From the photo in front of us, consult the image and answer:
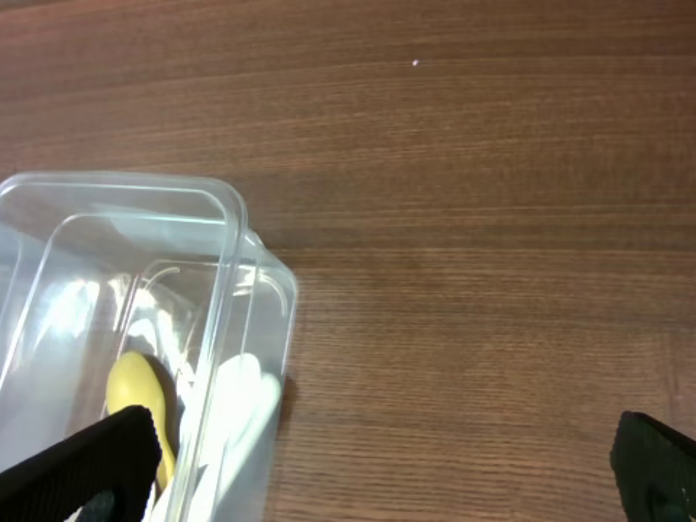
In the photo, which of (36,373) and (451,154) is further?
(36,373)

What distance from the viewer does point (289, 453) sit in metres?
0.26

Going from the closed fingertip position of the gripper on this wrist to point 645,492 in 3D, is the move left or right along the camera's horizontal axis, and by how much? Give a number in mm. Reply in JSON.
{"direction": "right", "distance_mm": 46}

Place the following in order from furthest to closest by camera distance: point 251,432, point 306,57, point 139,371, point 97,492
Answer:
point 306,57
point 139,371
point 251,432
point 97,492

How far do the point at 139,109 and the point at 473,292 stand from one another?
0.27 m

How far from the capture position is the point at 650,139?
255 millimetres

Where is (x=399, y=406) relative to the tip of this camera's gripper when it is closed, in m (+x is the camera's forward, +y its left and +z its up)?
(0.154, -0.021, -0.043)

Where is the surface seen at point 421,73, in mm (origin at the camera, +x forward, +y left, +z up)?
(304, -49, 123)

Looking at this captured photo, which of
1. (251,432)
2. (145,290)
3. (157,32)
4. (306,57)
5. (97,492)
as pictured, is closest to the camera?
(97,492)

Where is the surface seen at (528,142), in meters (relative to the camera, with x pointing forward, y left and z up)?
(0.273, -0.108, 0.071)

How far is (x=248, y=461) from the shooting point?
0.826 ft

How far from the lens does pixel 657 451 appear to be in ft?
0.25

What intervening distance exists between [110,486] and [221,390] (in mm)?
185

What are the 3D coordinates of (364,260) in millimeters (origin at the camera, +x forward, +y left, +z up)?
(277, -10, 0)

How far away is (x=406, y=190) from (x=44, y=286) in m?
0.20

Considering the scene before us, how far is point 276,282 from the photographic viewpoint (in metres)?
0.28

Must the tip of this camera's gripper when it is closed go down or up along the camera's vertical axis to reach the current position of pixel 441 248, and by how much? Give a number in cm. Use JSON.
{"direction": "up", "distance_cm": 4.2}

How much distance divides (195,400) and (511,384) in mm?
153

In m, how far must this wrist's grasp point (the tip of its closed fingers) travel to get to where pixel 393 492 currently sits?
0.17

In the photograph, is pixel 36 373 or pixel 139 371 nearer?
pixel 139 371

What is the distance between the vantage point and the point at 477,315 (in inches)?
9.91

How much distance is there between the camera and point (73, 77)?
382 mm

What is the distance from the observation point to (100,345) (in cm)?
30.4

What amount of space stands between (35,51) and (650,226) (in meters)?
0.47

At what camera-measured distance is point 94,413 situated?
0.29 m

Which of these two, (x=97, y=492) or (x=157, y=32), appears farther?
(x=157, y=32)

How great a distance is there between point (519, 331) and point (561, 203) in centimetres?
7.7
